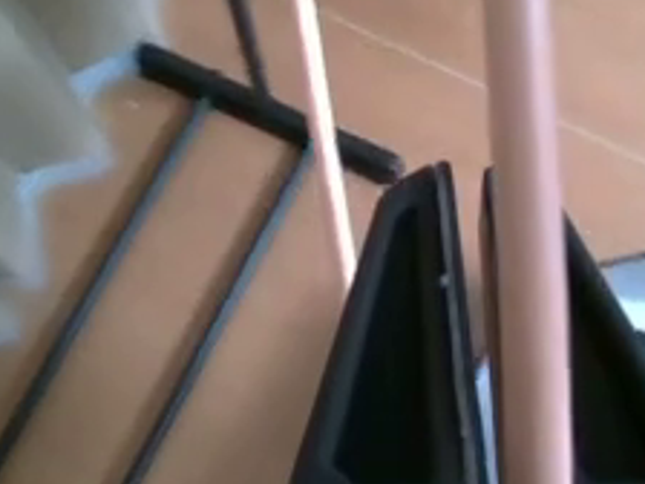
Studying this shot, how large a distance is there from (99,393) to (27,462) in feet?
0.39

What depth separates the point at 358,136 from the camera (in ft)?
4.27

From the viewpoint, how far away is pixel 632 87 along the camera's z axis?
1319mm

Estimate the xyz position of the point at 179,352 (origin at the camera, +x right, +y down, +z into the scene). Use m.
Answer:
(-0.183, 0.144, 1.243)

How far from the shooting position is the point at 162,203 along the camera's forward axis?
130.8cm

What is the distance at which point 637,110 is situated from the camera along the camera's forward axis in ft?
4.29

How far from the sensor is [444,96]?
1.34m

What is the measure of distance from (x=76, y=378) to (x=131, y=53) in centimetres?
46.2

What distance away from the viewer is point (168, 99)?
1359 millimetres

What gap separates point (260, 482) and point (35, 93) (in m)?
0.54

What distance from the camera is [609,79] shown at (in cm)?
132.4

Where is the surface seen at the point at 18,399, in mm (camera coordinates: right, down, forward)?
(-387, 201, 1242)

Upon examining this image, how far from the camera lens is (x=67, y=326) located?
125.8 cm

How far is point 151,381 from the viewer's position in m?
1.23

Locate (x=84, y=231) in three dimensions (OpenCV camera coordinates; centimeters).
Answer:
(-32.0, -1.4, 130.9)

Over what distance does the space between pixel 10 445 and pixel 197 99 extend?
52.1 cm
